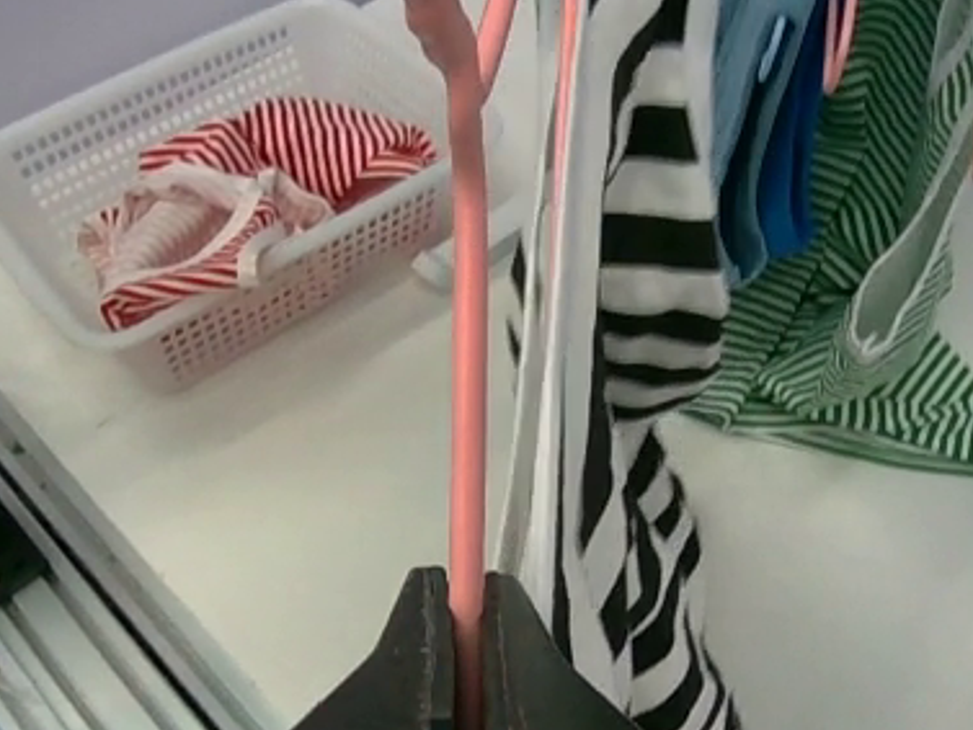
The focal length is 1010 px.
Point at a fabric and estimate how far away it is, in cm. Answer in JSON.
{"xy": [261, 174], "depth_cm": 72.6}
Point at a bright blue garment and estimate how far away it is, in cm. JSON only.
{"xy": [785, 179], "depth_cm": 55.7}
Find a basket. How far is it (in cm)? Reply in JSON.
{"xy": [34, 179], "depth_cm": 77.8}
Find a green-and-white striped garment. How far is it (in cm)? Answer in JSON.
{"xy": [842, 365], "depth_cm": 55.1}
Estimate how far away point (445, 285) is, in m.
0.770
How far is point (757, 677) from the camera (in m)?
0.588
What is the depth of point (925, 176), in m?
0.496
